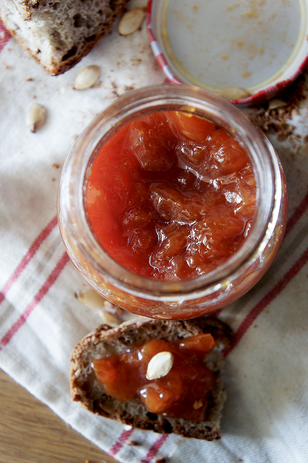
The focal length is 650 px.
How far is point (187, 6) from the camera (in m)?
0.311
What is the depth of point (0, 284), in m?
0.316
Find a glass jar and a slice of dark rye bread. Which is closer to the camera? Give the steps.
Glass jar: at (163, 290), depth ~ 23.4 cm
Slice of dark rye bread: at (134, 406), depth ~ 30.4 cm
Comparison: 23.4 < 30.4
Answer: glass jar
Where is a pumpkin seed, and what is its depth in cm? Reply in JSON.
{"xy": [234, 93], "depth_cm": 30.4}
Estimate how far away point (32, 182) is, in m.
0.315
